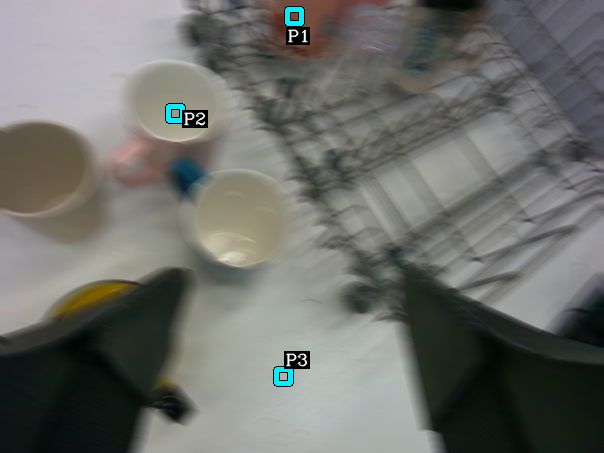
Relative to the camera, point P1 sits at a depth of 399mm.
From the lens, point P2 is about 349mm away.
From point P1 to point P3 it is 381mm.
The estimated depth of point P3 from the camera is 364mm.
